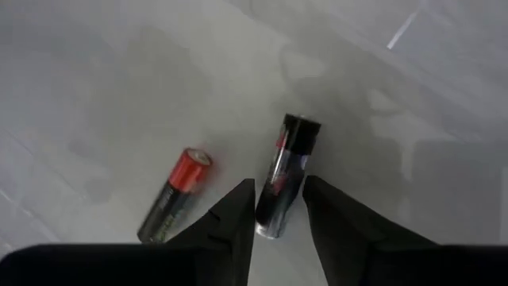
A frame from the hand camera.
What would the dark cylindrical battery measure tip to tip in metres?
0.05

